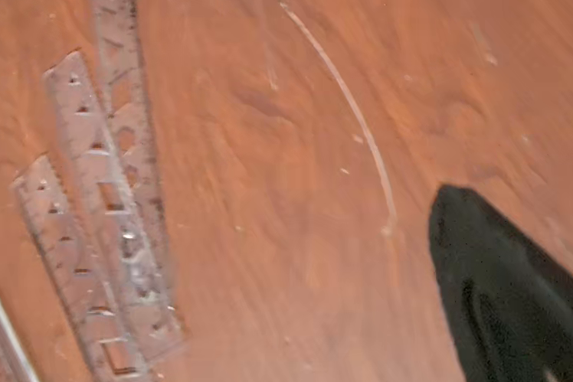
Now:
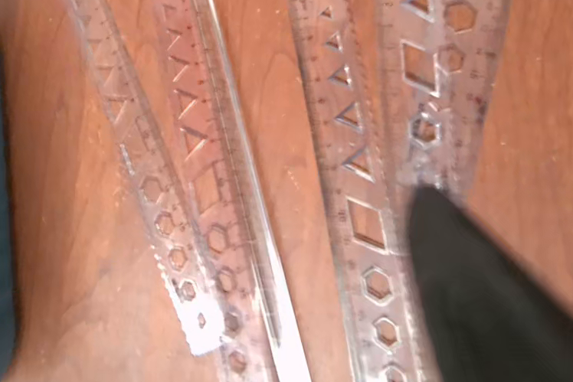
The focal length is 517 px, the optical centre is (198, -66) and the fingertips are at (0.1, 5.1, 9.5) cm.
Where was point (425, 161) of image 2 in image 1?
[138, 273]
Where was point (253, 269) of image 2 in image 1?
out of view
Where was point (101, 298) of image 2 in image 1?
out of view
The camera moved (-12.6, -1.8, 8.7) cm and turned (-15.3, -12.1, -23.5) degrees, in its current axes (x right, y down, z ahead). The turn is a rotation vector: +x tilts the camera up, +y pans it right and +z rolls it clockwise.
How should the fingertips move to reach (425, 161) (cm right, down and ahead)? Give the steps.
Same point in image 1: (138, 273)
Lens distortion: small
Without the rotation = (138, 273) rotated by (15.3, 12.1, 23.5) degrees = (159, 76)
Disparity in x = 159 - 425 = -266 px
Pixels from centre = 159 - 198 = -39 px
Depth = (focal length * move right - pixels from centre * move ahead) / disparity = (517 * (-12.6) - (-39) * 8.7) / (-266) = (-6514.2 - (-339.3)) / (-266) = -6174.9 / (-266) = 23.2 cm
Right of the camera: about 10.2 cm
Down from the camera: about 9.5 cm
From the fingertips = (right, down, depth) - fingertips = (10.2, 9.5, 23.2) - (0.1, 5.1, 9.5) = (10.1, 4.4, 13.7) cm
Between the fingers? no
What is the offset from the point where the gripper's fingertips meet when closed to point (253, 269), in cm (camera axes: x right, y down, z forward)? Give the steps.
Same point in image 1: out of view, so can't triangulate
Estimated depth: about 26.5 cm
Right of the camera: about 2.9 cm
Down from the camera: about 16.1 cm
From the fingertips = (right, down, depth) - fingertips = (2.9, 16.1, 26.5) - (0.1, 5.1, 9.5) = (2.8, 11.0, 17.0) cm
Between the fingers? no
